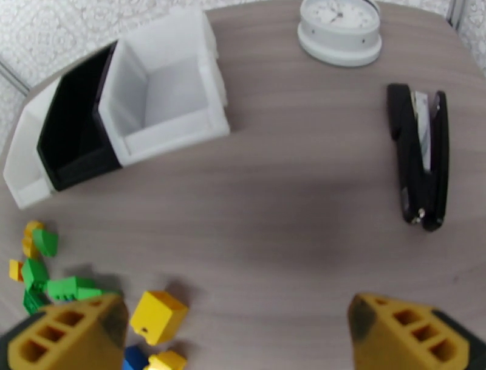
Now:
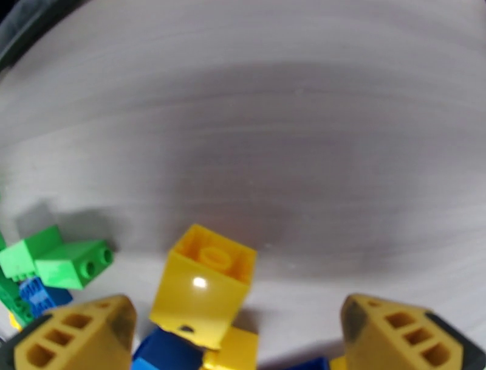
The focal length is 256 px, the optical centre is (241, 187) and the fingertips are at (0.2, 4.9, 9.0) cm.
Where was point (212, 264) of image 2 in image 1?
[164, 302]
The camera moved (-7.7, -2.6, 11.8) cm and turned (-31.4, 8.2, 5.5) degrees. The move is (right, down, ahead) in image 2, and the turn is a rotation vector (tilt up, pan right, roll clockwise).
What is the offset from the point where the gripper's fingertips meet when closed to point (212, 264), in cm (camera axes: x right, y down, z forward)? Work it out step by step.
In image 1: (164, 302)
Lens distortion: too large to triangulate
Depth ≈ 9.0 cm
Right of the camera = (x − centre x) × depth ÷ focal length = (212 − 241) × 9.0 ÷ 256 = -1.0 cm
Down from the camera = (y − centre y) × depth ÷ focal length = (264 − 187) × 9.0 ÷ 256 = 2.7 cm
From the fingertips = (right, down, depth) − fingertips = (-1.0, 2.7, 9.0) − (0.2, 4.9, 9.0) = (-1.2, -2.2, 0.0) cm
Would the fingertips close on that exact spot? no
